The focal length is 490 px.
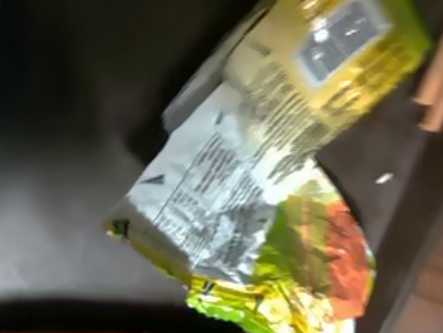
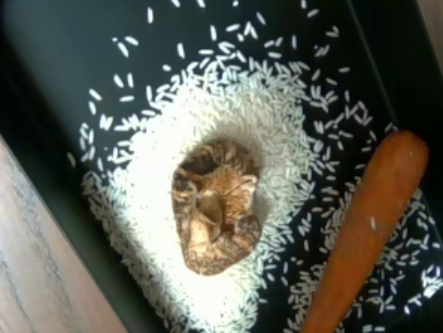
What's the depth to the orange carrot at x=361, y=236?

246 mm

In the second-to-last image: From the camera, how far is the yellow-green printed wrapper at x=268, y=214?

161 mm

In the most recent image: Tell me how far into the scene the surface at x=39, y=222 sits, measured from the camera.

237 mm

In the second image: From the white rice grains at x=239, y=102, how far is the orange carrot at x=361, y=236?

94 mm

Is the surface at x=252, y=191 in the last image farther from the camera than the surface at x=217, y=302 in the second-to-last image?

yep

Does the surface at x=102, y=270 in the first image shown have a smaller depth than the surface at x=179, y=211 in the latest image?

yep

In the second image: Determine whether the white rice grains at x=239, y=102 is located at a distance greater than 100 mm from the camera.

yep

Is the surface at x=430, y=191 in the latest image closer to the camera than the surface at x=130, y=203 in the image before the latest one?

nope

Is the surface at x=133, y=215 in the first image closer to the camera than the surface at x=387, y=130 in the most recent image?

yep

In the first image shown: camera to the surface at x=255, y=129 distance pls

152 mm

